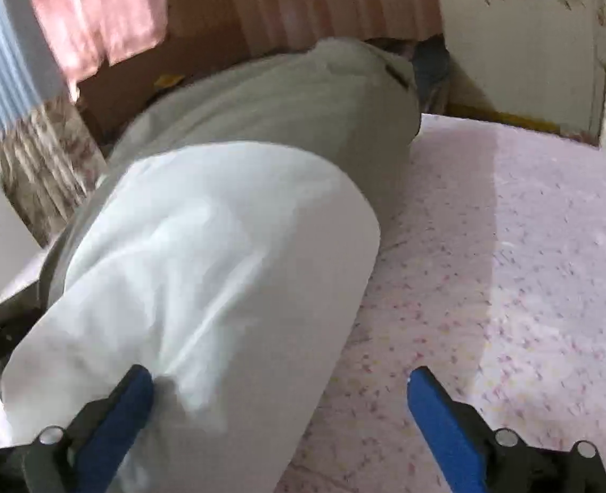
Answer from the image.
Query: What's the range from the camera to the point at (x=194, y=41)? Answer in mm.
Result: 2656 mm.
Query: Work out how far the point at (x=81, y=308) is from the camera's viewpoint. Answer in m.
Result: 0.127 m.
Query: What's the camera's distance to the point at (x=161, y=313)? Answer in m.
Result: 0.120 m.
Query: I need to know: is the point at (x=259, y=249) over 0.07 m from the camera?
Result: Yes.
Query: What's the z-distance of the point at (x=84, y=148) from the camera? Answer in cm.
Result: 108.5 cm.
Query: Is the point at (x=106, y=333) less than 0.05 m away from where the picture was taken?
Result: No.
